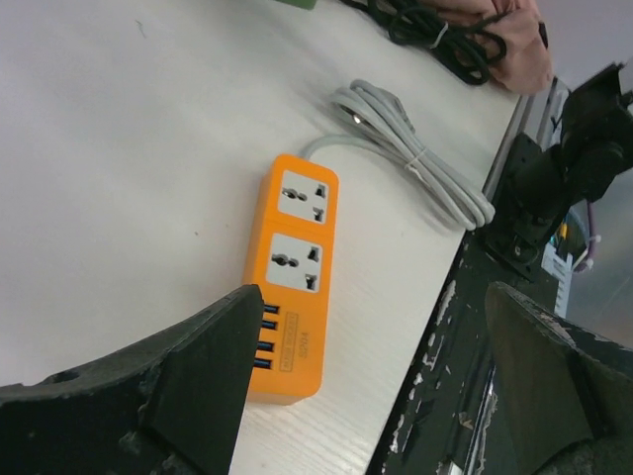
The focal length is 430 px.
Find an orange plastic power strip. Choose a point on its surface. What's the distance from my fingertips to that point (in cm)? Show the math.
Where the fingertips would meet: at (374, 292), depth: about 14.9 cm
Orange plastic power strip: at (293, 233), depth: about 27.1 cm
Ahead = object depth - fingertip depth = 27.1 - 14.9 = 12.2 cm
Right of the fingertips: about -5.3 cm
Down from the fingertips: about -2.2 cm
Straight-line distance = sqrt(ahead^2 + right^2 + down^2) = sqrt(12.2^2 + (-5.3)^2 + (-2.2)^2) = 13.5 cm
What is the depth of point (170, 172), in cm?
27.9
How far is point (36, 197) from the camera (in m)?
0.23
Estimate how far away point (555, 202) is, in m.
0.41
